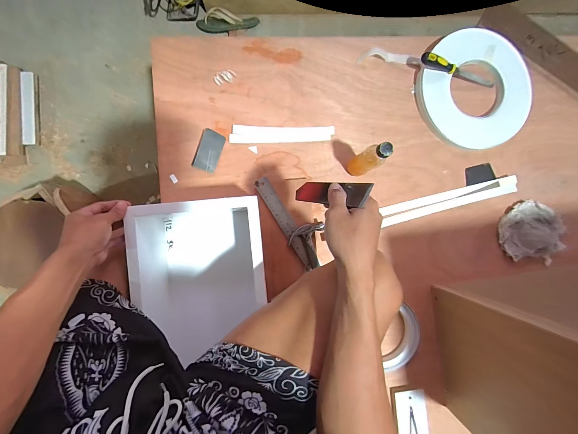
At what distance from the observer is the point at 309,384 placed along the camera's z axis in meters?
0.323

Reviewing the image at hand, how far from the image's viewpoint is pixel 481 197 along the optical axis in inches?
27.18

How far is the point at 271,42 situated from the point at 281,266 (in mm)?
605

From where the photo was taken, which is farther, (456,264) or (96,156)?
(96,156)

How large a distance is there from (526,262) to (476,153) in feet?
1.463

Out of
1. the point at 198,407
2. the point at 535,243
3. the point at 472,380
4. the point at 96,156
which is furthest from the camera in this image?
the point at 96,156

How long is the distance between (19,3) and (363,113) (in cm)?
153.0

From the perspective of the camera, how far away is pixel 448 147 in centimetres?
71.8

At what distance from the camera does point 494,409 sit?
538mm

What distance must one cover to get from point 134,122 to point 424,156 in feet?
3.846

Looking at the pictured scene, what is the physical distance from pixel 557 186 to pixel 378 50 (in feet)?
2.320

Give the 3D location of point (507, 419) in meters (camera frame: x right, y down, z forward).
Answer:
(0.438, 0.405, 0.505)

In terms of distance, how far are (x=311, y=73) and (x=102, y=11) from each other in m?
1.056

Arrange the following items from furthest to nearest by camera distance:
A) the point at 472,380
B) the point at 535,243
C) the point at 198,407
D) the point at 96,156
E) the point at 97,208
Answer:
the point at 96,156 > the point at 535,243 > the point at 472,380 > the point at 97,208 > the point at 198,407

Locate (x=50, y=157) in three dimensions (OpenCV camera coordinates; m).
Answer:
(-0.997, -0.247, 1.057)

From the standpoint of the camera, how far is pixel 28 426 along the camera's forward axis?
1.064 ft

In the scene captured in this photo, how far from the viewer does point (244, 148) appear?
66.6 cm

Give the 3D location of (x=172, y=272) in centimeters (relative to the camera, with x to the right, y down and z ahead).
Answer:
(-29.0, 13.8, 62.7)

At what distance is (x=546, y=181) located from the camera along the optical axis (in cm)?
78.5

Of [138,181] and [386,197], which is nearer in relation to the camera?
[386,197]

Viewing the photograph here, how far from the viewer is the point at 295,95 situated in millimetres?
694

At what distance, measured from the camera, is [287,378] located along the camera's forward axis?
326 mm

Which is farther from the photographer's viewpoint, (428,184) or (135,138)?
(135,138)
